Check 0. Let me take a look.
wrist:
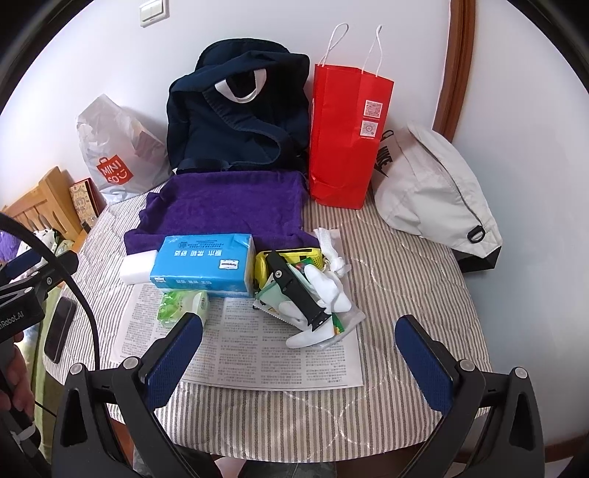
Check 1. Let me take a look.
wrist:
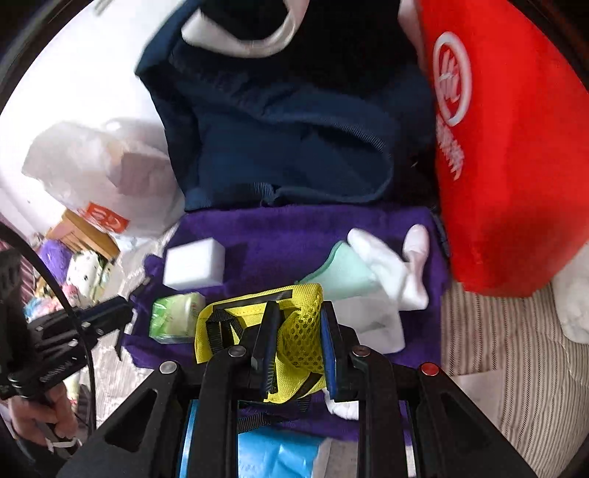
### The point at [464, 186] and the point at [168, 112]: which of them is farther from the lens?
the point at [168, 112]

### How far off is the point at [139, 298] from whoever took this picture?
24.1cm

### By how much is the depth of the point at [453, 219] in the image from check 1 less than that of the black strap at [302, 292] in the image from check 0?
12.5cm

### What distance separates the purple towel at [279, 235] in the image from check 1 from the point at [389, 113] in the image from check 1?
18.3cm

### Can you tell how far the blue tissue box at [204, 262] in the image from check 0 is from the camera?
29.9cm

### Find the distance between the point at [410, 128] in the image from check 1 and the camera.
18.5cm

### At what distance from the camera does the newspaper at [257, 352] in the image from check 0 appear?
27.6cm

